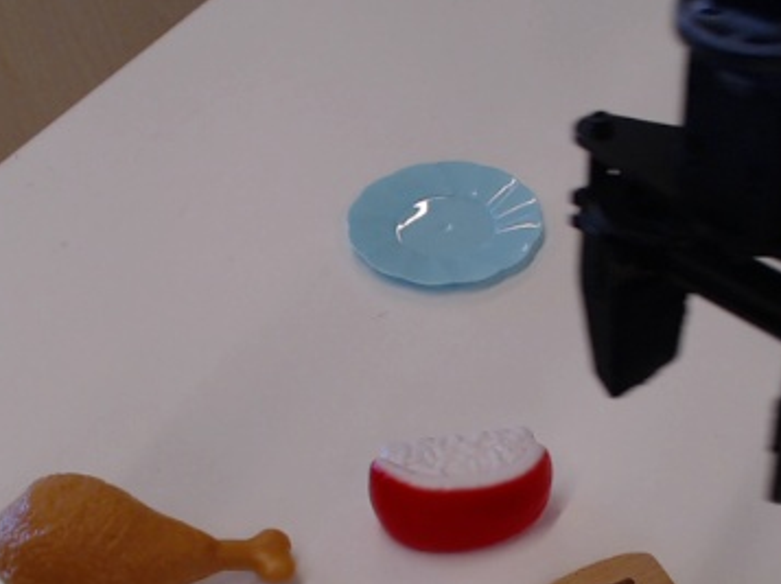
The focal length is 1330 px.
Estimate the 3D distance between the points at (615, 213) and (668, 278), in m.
0.029
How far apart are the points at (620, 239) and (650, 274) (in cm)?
1.9
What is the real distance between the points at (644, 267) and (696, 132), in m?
0.051
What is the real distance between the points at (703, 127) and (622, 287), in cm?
5.4
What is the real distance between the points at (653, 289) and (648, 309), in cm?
0.6
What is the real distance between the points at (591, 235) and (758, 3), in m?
0.078
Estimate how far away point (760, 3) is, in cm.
24.8
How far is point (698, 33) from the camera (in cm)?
25.1
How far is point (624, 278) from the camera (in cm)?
31.8
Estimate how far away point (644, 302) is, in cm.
33.1
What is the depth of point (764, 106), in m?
0.260
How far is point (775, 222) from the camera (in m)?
0.275
